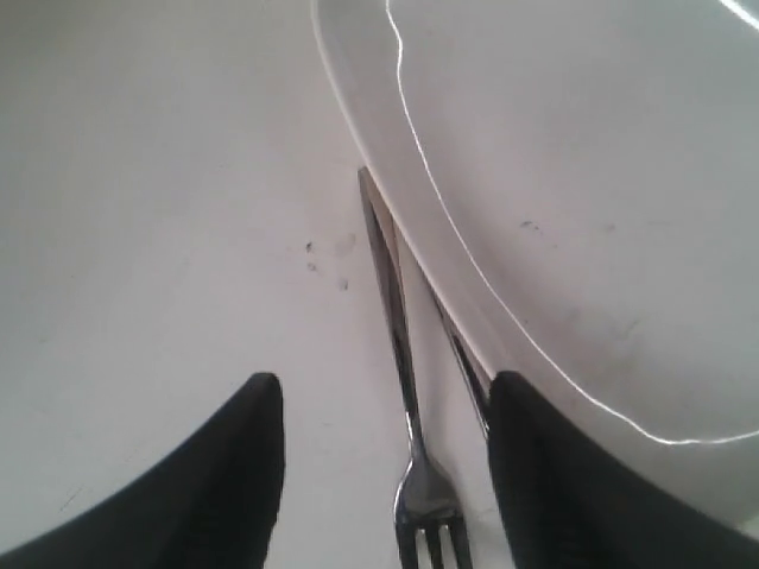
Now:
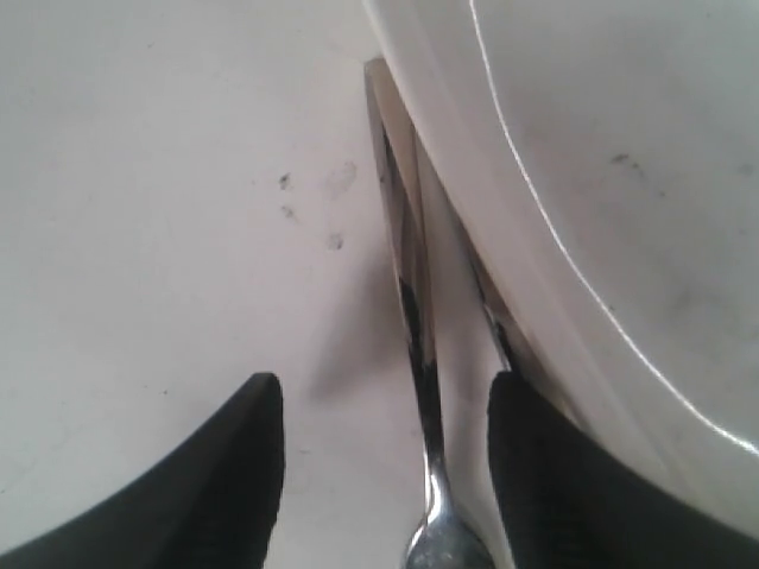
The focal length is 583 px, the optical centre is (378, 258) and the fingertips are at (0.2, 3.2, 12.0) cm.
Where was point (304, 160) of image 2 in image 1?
[321, 233]
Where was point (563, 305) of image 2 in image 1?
[493, 321]
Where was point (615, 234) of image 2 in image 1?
[525, 273]
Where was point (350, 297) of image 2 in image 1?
[354, 321]
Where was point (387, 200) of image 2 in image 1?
[376, 256]
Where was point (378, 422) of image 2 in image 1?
[374, 403]
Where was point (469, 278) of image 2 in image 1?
[433, 306]
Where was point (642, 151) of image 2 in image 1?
[541, 216]
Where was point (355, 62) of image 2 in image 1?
[352, 170]
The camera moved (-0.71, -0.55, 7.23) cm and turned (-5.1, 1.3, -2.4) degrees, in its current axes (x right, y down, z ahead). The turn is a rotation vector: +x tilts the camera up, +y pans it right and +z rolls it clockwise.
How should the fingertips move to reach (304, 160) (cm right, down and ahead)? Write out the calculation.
Match in image 1: (321, 233)
Lens distortion: small
With the camera's turn undone = (321, 233) rotated by (5.1, -1.3, 2.4) degrees = (309, 178)
Shift in y = 178 − 160 = 18 px
Pixels from centre = 178 − 258 = -80 px
Depth = (focal length × move down − pixels from centre × move ahead) / shift = (583 × (-0.55) − (-80) × 7.23) / 18 = (-320.65 − (-578.4)) / 18 = 257.75 / 18 = 14.3 cm
Right of the camera = (x − centre x) × depth / focal length = (304 − 378) × 14.3 / 583 = -1.8 cm
Down from the camera = (y − centre y) × depth / focal length = (160 − 258) × 14.3 / 583 = -2.4 cm
From the fingertips = (right, down, depth) − fingertips = (-1.8, -2.4, 14.3) − (0.2, 3.2, 12.0) = (-2.0, -5.6, 2.3) cm
Would the fingertips close on that exact spot? no
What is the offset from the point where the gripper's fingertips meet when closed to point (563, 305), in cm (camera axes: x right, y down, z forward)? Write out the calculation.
Match in image 1: (493, 321)
Lens distortion: small
With the camera's turn undone = (493, 321) rotated by (5.1, -1.3, 2.4) degrees = (477, 273)
Shift in x = 477 − 563 = -86 px
Pixels from centre = 477 − 378 = 99 px
Depth = (focal length × move right − pixels from centre × move ahead) / shift = (583 × (-0.71) − 99 × 7.23) / (-86) = (-413.93 − 715.77) / (-86) = -1129.7 / (-86) = 13.1 cm
Right of the camera = (x − centre x) × depth / focal length = (563 − 378) × 13.1 / 583 = 4.2 cm
Down from the camera = (y − centre y) × depth / focal length = (305 − 258) × 13.1 / 583 = 1.1 cm
From the fingertips = (right, down, depth) − fingertips = (4.2, 1.1, 13.1) − (0.2, 3.2, 12.0) = (4.0, -2.1, 1.1) cm
Would the fingertips close on that exact spot? no
